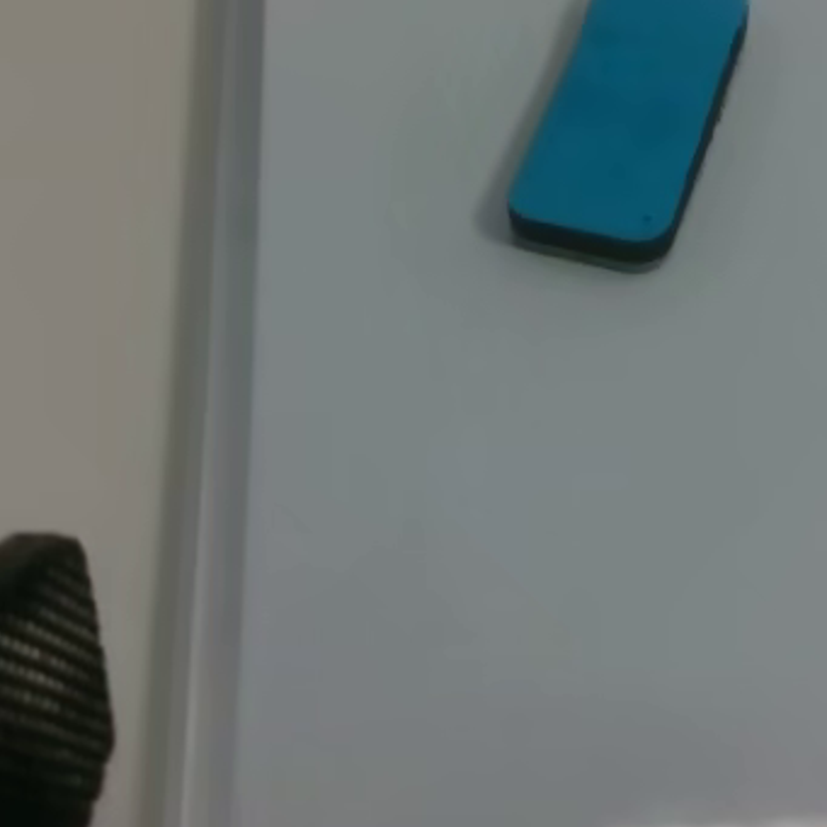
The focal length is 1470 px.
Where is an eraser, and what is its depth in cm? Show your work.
Pixel: (631, 112)
Edge pixels: (554, 83), (710, 138)
Size in pixels = sqrt((710 - 554)^2 + (138 - 83)^2) = 165 px
Physical size: about 4.7 cm
Distance from the camera = focal length * physical size / size in pixels = 1470 * 4.7 / 165 = 41.9 cm
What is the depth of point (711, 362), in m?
0.392
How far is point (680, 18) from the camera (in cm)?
42.7
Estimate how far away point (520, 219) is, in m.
0.395
